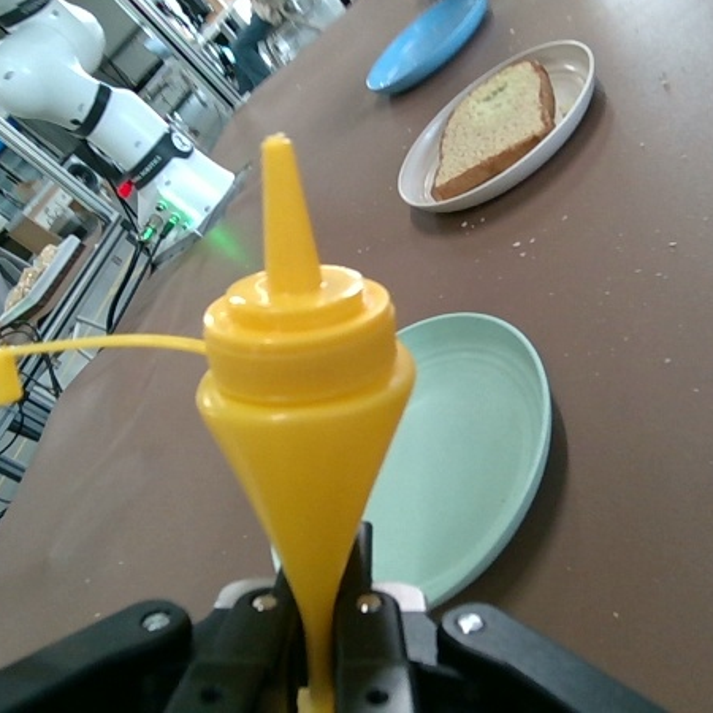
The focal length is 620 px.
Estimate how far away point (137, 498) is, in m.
0.602
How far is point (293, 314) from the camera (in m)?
0.110
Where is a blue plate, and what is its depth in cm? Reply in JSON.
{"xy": [415, 62], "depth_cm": 82.9}
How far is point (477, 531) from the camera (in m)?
0.303
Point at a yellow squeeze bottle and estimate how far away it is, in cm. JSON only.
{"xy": [303, 392], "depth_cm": 11.1}
